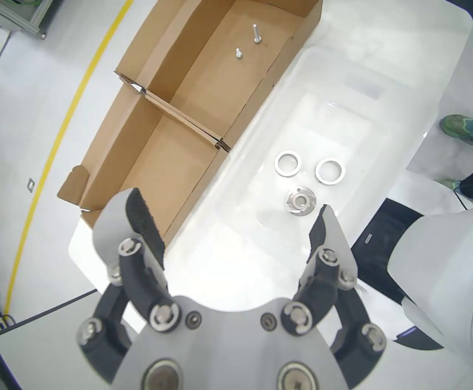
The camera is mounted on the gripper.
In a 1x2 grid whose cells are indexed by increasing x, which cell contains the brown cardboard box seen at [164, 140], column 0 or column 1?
column 0
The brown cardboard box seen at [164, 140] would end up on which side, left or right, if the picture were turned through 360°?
left
